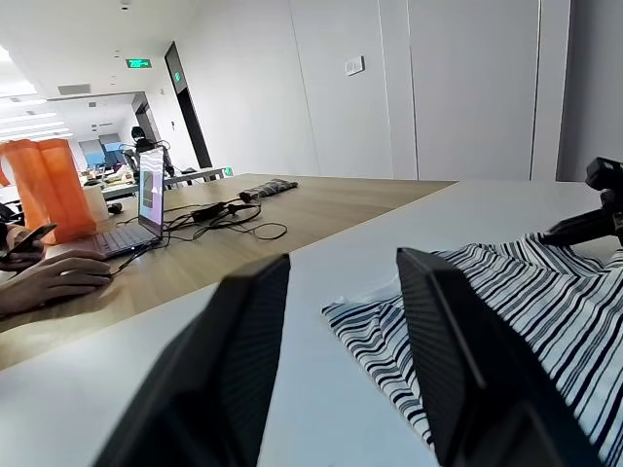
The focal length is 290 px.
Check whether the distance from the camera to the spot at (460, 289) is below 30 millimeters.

no

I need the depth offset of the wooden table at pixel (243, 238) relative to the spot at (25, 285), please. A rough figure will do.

203 millimeters

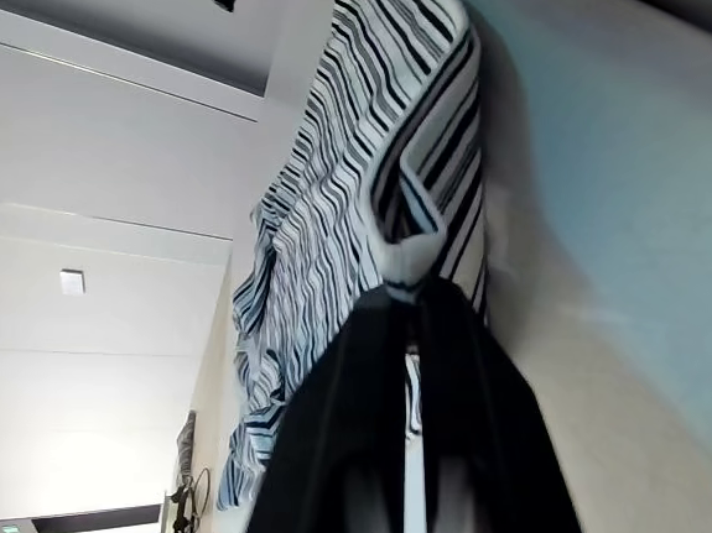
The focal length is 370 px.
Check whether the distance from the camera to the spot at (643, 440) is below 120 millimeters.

yes

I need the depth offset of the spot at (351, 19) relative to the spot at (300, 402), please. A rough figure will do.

179 millimeters

